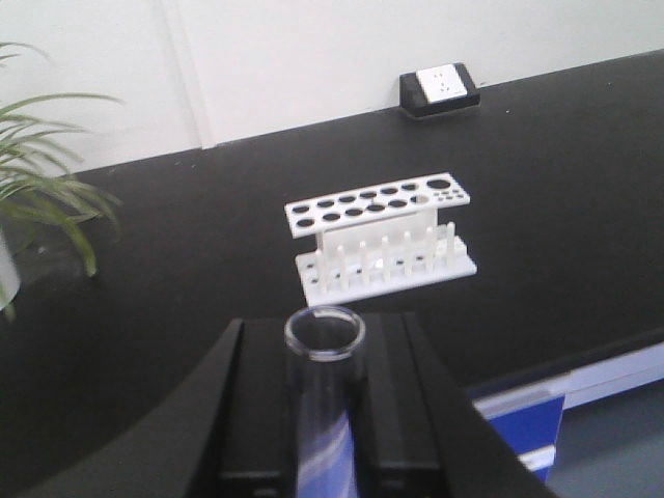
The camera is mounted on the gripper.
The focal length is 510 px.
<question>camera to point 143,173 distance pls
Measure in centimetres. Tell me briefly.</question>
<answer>About 100.3 cm from the camera.</answer>
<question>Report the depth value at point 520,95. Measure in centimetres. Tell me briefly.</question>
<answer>About 111.7 cm from the camera.</answer>
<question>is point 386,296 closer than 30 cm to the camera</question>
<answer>No</answer>
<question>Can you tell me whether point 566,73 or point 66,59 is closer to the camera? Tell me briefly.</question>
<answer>Looks like point 66,59.</answer>
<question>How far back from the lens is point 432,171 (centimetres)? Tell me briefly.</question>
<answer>About 88.3 cm from the camera.</answer>
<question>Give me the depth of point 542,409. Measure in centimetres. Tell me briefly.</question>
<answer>Depth: 61.7 cm.</answer>
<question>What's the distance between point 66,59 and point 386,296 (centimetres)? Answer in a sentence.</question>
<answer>It comes to 73.5 cm.</answer>
